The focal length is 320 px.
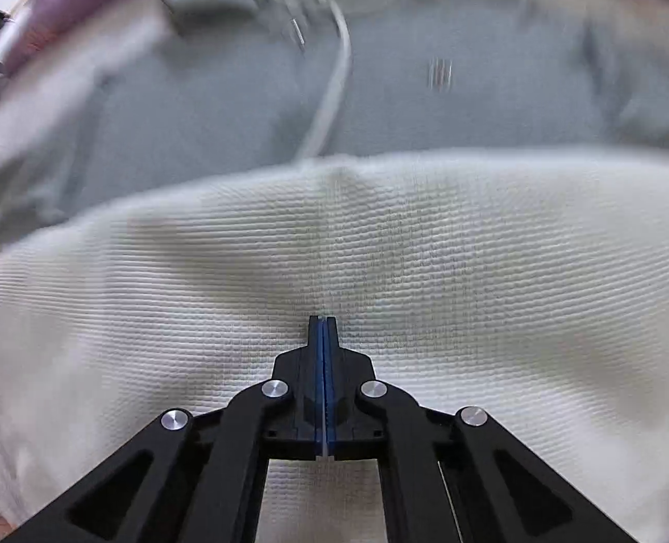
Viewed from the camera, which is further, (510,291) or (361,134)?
(361,134)

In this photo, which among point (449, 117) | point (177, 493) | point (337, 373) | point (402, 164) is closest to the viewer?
point (177, 493)

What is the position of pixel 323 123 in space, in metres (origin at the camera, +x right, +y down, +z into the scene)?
(-0.006, -0.099, 0.198)

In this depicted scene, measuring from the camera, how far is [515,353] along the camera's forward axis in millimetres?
111

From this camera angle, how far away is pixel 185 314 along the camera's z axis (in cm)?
12.7

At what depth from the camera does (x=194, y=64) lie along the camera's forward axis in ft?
0.753

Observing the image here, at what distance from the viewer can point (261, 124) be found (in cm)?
20.6

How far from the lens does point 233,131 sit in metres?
0.210

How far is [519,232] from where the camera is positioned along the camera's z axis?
0.373 feet

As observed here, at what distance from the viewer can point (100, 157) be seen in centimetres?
23.1

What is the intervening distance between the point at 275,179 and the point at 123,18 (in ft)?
1.546

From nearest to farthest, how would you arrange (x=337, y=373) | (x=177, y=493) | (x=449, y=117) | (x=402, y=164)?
(x=177, y=493), (x=337, y=373), (x=402, y=164), (x=449, y=117)

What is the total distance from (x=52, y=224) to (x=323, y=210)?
0.942 feet

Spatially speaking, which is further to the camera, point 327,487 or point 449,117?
point 449,117

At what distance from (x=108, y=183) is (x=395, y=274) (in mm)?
258

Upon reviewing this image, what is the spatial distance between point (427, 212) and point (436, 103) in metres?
0.117

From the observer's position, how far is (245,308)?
127mm

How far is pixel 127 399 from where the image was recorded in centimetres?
11.9

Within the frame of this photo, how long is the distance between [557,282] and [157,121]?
0.994 feet

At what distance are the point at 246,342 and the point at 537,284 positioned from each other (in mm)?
120

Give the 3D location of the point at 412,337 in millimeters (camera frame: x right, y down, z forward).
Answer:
(30, 26, 120)

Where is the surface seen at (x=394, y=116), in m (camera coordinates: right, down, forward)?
(0.041, -0.102, 0.192)

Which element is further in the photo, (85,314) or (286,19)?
(286,19)
